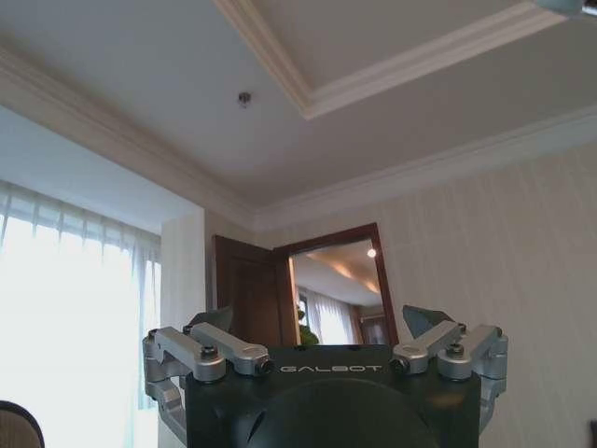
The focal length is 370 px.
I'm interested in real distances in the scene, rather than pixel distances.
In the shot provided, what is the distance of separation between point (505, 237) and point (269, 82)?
1.83m

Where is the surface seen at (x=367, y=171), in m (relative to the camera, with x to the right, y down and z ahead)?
(0.541, -0.451, 2.916)

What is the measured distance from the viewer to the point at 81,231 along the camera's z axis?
2.79 meters

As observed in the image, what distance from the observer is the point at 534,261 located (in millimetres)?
2355

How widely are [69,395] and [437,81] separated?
9.856 feet

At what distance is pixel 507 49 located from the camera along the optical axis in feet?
6.22

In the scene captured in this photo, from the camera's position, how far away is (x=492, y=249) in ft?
8.16

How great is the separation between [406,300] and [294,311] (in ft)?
2.96

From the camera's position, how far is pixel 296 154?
102.39 inches

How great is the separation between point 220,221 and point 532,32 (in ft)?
7.40

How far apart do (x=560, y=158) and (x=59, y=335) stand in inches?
139.45

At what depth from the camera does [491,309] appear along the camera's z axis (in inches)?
94.57

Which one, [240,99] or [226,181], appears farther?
[226,181]

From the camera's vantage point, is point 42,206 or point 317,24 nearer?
point 317,24

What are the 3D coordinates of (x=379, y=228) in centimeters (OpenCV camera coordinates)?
(62.0, -0.1, 287.0)

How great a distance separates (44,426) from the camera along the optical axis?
2.19m

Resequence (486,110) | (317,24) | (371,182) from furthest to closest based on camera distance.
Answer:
1. (371,182)
2. (486,110)
3. (317,24)

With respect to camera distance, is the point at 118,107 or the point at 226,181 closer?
the point at 118,107

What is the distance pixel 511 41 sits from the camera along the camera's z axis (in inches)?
71.47

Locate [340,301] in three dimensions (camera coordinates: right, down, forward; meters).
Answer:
(0.340, 0.598, 3.032)

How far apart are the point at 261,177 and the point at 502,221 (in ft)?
5.76

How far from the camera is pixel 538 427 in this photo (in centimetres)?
214.2

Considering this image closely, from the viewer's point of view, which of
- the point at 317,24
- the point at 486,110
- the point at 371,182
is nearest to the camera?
the point at 317,24
